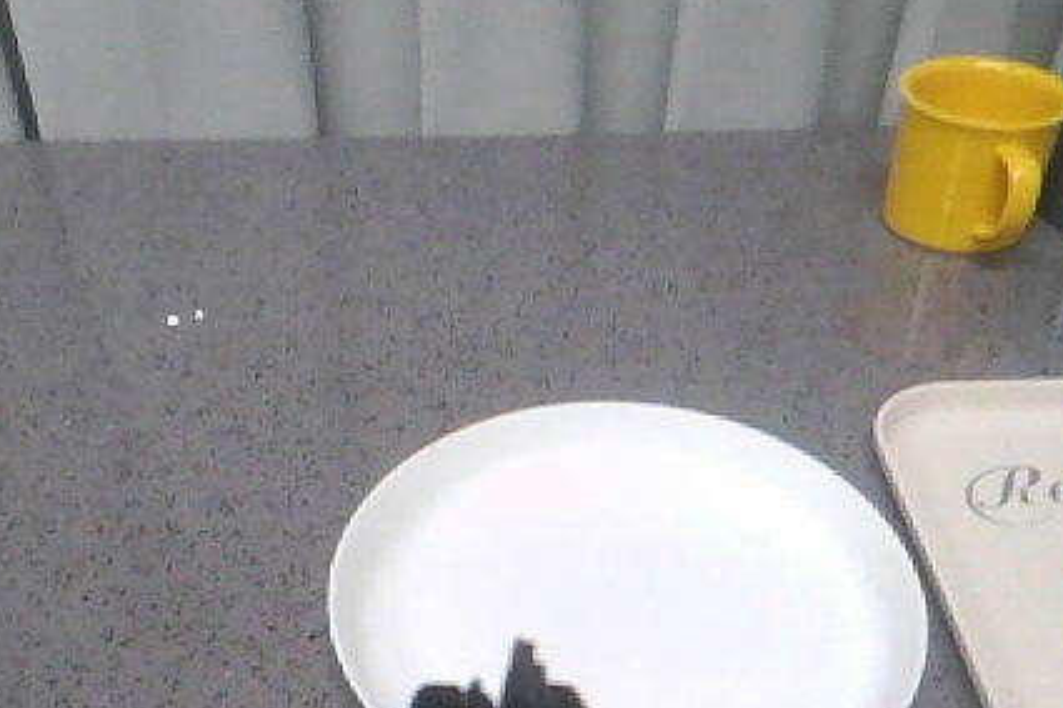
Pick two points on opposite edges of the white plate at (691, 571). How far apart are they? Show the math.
Physical span ≈ 18.4 cm
Edge pixels: (362, 507), (912, 698)
Span in the image = √((912 − 362)² + (698 − 507)²) = 582 px
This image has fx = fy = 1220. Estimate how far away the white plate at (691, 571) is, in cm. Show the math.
Distance = focal length × physical span / span in the image = 1220 × 18.4 / 582 = 38.6 cm
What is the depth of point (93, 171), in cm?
65.5
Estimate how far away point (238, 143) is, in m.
0.679
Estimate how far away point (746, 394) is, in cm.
49.6
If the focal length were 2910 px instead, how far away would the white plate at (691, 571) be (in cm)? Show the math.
Distance = focal length × physical span / span in the image = 2910 × 18.4 / 582 = 92.0 cm
